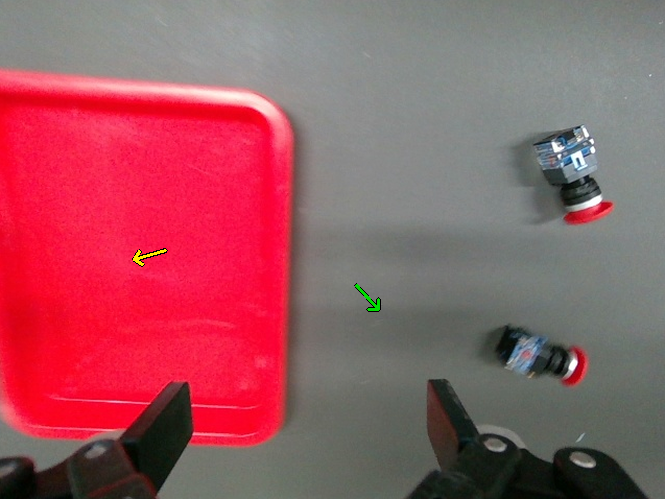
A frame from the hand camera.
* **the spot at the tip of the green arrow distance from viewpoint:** 39.2 cm
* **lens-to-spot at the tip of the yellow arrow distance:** 37.6 cm
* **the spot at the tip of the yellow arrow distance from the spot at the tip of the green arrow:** 23.5 cm
